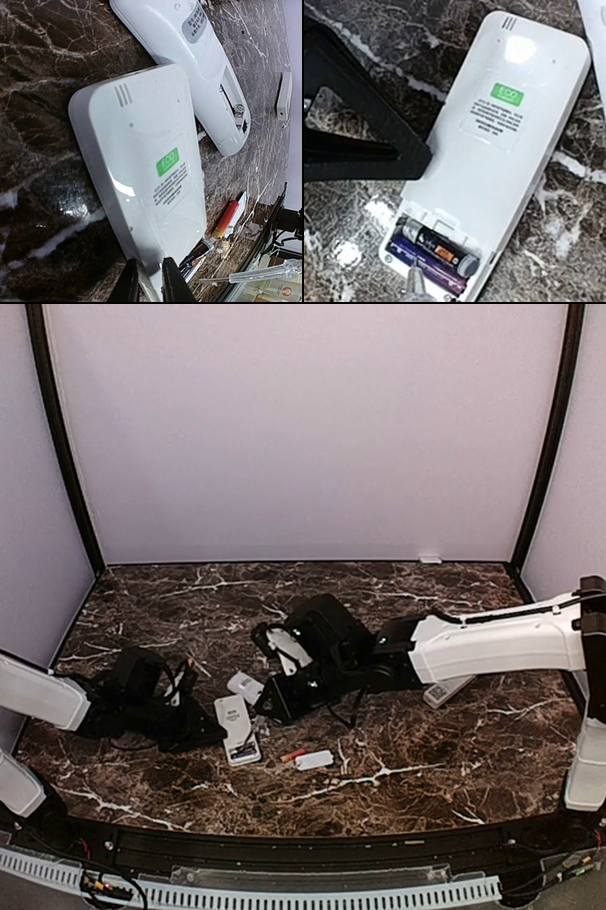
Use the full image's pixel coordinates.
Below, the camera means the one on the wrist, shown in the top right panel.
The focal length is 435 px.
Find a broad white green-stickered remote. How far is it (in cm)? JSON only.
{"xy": [514, 128], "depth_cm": 18.6}
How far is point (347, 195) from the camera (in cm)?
24.0
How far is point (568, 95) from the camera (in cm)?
17.8
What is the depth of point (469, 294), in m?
0.18
